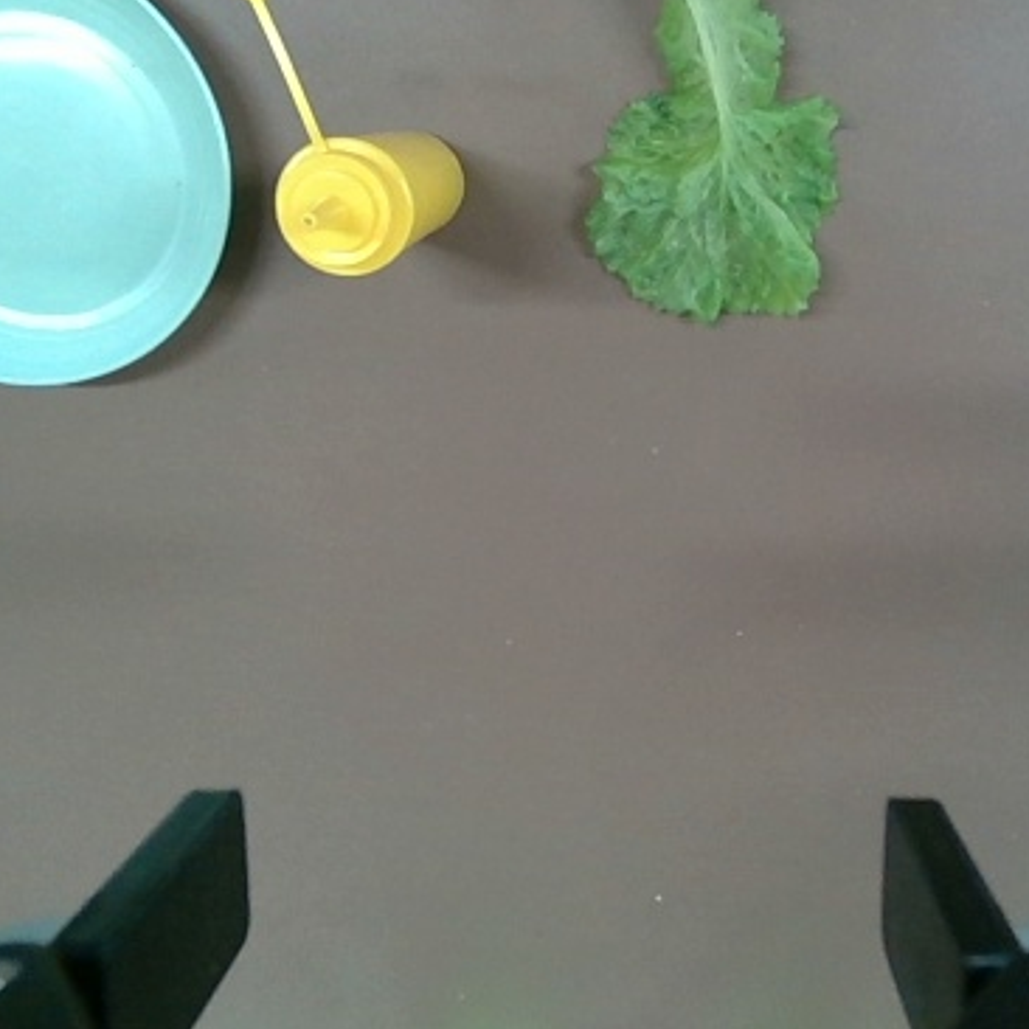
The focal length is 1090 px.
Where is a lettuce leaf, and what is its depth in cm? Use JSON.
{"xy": [712, 203], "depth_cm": 49.5}
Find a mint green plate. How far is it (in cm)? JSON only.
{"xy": [1, 141], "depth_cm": 49.3}
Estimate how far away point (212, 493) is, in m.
0.545
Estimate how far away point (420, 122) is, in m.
0.500
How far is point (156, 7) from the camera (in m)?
0.484
